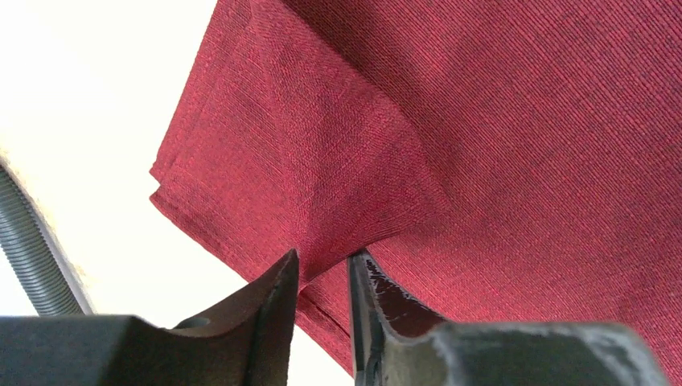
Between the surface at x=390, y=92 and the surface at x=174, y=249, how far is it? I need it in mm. Around 179 millimetres
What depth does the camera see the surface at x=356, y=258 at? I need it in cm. Around 13 centimetres
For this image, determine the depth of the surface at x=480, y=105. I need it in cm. Around 12 centimetres
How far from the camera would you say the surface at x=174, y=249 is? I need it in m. Around 0.23 metres
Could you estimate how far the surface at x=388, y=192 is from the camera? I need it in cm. Around 14 centimetres
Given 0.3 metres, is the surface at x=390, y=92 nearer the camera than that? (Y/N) Y
